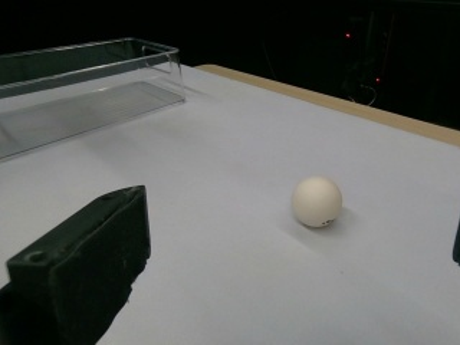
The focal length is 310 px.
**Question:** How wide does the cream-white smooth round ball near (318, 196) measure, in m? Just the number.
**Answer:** 0.037

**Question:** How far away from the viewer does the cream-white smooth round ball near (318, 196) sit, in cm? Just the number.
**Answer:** 23.0

